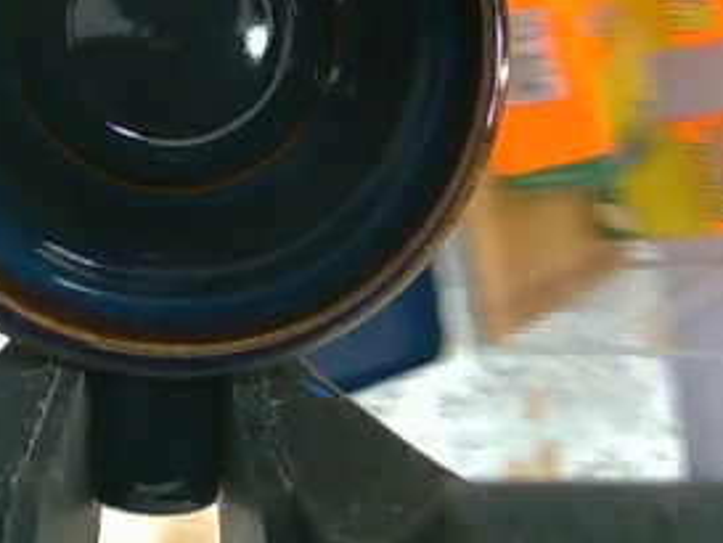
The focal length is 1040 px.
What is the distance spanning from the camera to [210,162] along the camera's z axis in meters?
0.114

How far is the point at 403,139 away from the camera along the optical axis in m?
0.109

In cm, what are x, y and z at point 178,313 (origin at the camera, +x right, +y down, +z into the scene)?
(-1.8, 0.4, 10.3)

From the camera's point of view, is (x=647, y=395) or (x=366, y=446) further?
(x=647, y=395)

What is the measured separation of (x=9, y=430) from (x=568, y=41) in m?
0.504

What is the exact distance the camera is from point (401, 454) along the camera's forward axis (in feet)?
0.285

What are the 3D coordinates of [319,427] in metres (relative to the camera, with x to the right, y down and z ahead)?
(-0.004, 0.013, 0.092)

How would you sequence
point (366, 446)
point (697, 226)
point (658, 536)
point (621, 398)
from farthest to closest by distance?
1. point (621, 398)
2. point (697, 226)
3. point (366, 446)
4. point (658, 536)

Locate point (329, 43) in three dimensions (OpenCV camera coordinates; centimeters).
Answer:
(-0.3, -2.5, 11.2)

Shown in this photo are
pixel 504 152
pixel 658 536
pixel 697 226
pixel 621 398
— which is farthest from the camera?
pixel 621 398

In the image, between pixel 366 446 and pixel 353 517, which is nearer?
pixel 353 517

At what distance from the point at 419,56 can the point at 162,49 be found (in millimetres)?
28

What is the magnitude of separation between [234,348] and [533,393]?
57.6 centimetres

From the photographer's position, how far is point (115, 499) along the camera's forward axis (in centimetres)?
11.6

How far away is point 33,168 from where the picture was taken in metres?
0.107

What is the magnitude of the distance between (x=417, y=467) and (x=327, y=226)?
3.4 cm

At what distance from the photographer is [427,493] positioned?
76 millimetres

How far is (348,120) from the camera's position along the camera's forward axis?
0.369ft

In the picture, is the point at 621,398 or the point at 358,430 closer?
the point at 358,430

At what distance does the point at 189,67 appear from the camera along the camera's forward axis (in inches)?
4.39

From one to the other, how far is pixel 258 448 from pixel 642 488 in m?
0.053

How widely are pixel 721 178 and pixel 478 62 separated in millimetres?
590

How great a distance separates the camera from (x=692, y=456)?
876mm
